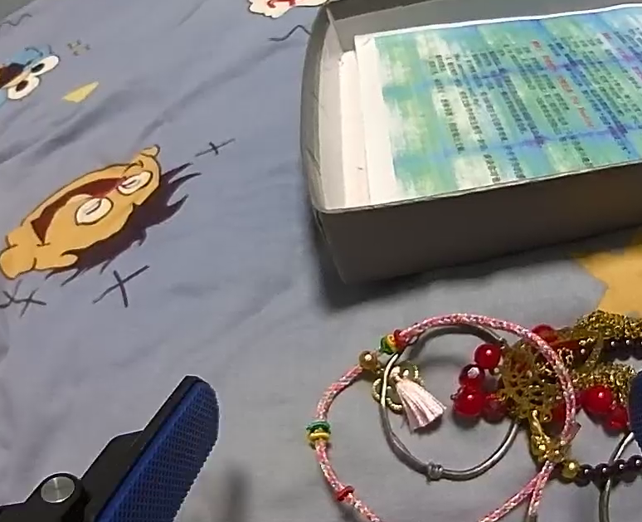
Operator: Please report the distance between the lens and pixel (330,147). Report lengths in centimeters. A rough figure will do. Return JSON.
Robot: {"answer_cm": 22}
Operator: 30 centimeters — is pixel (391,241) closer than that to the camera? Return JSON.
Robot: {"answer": true}
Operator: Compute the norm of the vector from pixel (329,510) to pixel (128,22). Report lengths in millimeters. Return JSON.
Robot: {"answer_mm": 442}
